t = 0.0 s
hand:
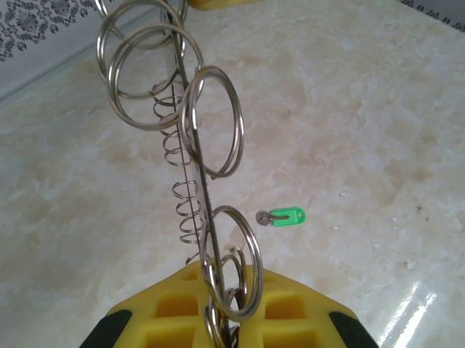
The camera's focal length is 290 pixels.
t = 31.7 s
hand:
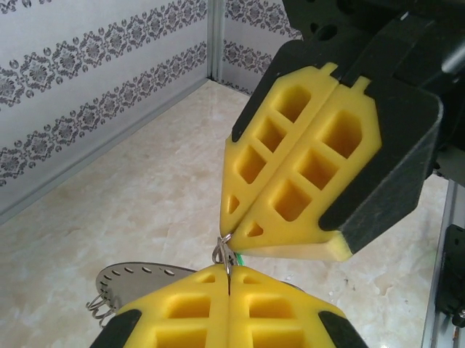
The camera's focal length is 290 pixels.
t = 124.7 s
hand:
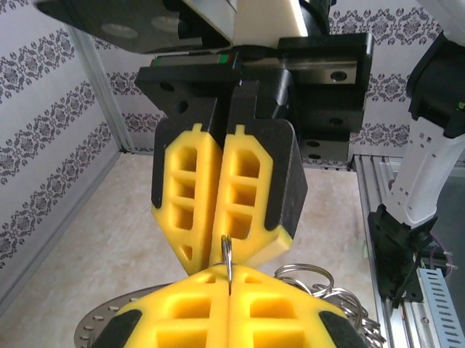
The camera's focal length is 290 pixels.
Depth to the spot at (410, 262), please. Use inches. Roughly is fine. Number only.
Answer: 21
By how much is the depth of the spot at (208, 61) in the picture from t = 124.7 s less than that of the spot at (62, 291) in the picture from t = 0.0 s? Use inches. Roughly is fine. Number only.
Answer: 9
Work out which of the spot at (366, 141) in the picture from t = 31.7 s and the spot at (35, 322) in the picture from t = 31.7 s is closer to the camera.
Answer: spot at (366, 141) in the picture from t = 31.7 s
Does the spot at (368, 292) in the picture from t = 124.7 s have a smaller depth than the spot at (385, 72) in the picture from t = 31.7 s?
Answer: No.
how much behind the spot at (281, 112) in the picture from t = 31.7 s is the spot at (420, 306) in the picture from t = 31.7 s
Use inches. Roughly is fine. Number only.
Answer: 15
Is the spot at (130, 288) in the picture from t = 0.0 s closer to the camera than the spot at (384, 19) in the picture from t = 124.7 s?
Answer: Yes.
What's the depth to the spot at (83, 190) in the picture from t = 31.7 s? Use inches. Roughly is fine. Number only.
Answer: 23
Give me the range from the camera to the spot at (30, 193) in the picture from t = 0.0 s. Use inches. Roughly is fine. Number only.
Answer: 16
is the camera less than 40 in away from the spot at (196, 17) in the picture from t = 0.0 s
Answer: Yes.
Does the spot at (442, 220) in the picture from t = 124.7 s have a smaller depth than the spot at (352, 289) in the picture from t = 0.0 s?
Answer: No.
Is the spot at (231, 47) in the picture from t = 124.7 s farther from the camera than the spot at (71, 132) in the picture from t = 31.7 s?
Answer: No.
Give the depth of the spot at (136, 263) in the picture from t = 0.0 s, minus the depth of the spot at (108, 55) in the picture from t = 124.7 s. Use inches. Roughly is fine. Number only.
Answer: -16
